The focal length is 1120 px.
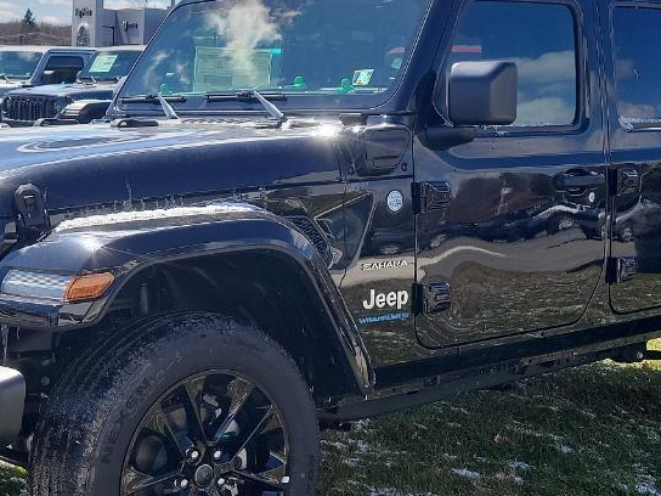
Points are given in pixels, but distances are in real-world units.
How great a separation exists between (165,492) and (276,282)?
29.7 inches

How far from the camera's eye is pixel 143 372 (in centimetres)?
305

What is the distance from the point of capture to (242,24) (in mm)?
4524

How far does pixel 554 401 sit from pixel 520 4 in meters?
2.47

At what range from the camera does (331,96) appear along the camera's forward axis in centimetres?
403

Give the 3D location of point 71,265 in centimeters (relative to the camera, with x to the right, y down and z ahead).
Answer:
(-68, 5, 290)

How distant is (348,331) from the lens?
355 centimetres

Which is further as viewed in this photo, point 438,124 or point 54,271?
point 438,124

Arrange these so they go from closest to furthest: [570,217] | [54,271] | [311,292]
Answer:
[54,271], [311,292], [570,217]

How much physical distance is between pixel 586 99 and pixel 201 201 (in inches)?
73.1

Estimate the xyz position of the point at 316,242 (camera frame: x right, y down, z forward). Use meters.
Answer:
(-0.05, -0.02, 3.61)

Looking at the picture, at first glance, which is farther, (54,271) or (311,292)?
(311,292)

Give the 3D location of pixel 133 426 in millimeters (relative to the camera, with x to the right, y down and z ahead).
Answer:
(-539, 485, 3031)

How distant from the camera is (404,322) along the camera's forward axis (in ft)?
12.8

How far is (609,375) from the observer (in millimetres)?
6652

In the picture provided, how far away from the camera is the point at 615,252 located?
460 cm

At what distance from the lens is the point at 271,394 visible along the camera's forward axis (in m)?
3.36

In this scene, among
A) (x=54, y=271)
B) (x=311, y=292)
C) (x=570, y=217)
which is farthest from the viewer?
(x=570, y=217)

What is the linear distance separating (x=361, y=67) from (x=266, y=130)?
449 mm

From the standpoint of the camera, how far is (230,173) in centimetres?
346

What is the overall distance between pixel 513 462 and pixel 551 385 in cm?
142

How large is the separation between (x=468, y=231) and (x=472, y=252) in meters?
0.08
